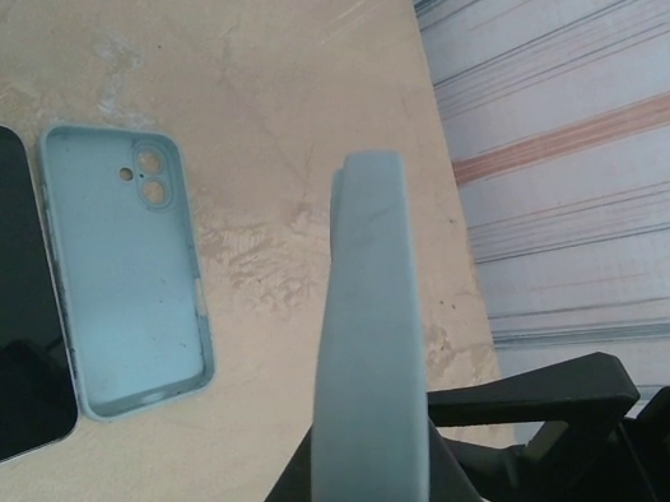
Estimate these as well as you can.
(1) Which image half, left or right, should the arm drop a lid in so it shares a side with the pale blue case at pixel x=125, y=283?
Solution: left
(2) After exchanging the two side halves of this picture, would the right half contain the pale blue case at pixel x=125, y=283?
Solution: yes
